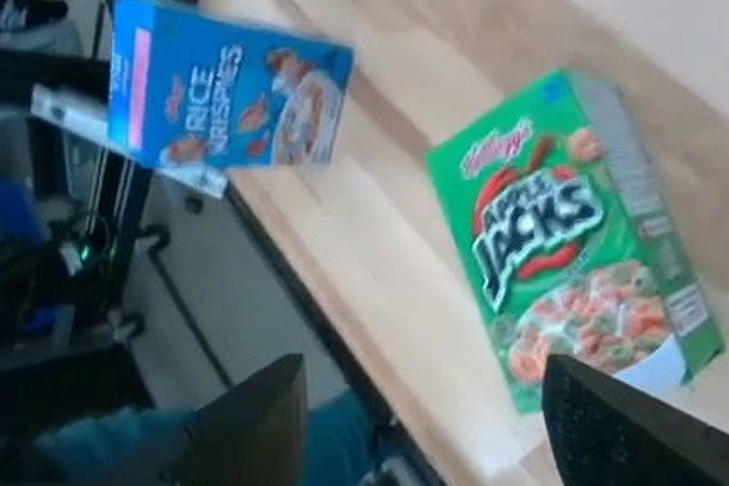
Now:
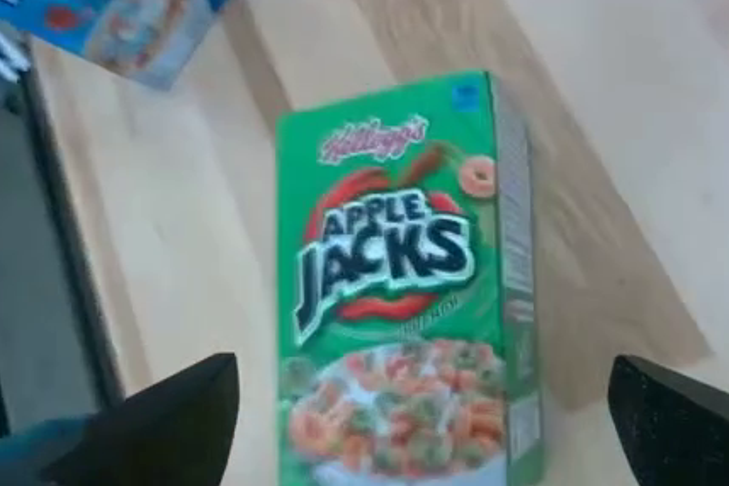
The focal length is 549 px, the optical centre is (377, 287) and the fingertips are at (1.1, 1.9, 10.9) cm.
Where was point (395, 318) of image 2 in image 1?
[558, 266]
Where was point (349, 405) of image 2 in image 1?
[547, 338]
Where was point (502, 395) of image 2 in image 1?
[656, 294]
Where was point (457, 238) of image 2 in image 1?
[582, 194]
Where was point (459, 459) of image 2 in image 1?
[640, 349]
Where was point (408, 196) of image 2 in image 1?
[536, 177]
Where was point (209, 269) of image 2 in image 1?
[407, 277]
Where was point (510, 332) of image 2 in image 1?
[648, 246]
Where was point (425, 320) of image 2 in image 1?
[579, 260]
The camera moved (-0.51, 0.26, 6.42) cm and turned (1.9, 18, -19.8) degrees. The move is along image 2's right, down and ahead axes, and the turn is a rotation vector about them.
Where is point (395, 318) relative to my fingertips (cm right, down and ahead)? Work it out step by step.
In image 1: (558, 266)
Lens distortion: small
Without the rotation = (558, 266) rotated by (-1.9, -18, 19.8) degrees = (376, 315)
Disparity in x = 376 - 395 = -19 px
Pixels from centre = 376 - 377 = -1 px
Depth = (focal length · move right - pixels from centre · move ahead) / disparity = (549 · (-0.51) - (-1) · 6.42) / (-19) = (-279.99 - (-6.42)) / (-19) = -273.57 / (-19) = 14.4 cm
Right of the camera = (x - centre x) · depth / focal length = (395 - 377) · 14.4 / 549 = 0.5 cm
Down from the camera = (y - centre y) · depth / focal length = (318 - 287) · 14.4 / 549 = 0.8 cm
Offset = (right, down, depth) - fingertips = (0.5, 0.8, 14.4) - (1.1, 1.9, 10.9) = (-0.6, -1.1, 3.5) cm
If I closed now, would that point be between the fingertips? no
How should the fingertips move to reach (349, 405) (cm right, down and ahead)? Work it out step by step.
In image 1: (547, 338)
Lens distortion: small
Without the rotation = (547, 338) rotated by (-1.9, -18, 19.8) degrees = (344, 378)
Disparity in y = 378 - 405 = -27 px
Pixels from centre = 378 - 287 = 91 px
Depth = (focal length · move down - pixels from centre · move ahead) / disparity = (549 · 0.26 - 91 · 6.42) / (-27) = (142.74 - 584.22) / (-27) = -441.48 / (-27) = 16.4 cm
Right of the camera = (x - centre x) · depth / focal length = (349 - 377) · 16.4 / 549 = -0.8 cm
Down from the camera = (y - centre y) · depth / focal length = (405 - 287) · 16.4 / 549 = 3.5 cm
Offset = (right, down, depth) - fingertips = (-0.8, 3.5, 16.4) - (1.1, 1.9, 10.9) = (-1.9, 1.6, 5.5) cm
If I closed now, would that point be between the fingertips? no
